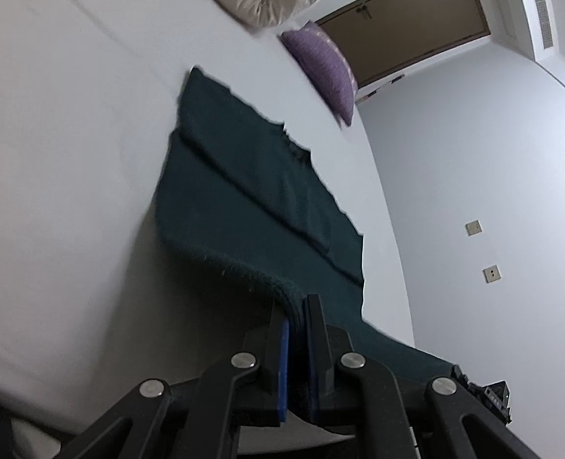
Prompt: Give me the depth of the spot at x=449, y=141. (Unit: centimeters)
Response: About 192.2 cm

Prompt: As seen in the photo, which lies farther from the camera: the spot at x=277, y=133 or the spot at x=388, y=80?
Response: The spot at x=388, y=80

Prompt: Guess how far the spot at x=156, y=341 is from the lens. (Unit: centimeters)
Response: About 21.9 cm

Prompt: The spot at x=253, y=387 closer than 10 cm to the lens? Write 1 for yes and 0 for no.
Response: 1

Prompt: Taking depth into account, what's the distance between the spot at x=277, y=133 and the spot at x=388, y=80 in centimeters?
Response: About 275.5 cm

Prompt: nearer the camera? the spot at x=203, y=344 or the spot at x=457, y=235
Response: The spot at x=203, y=344

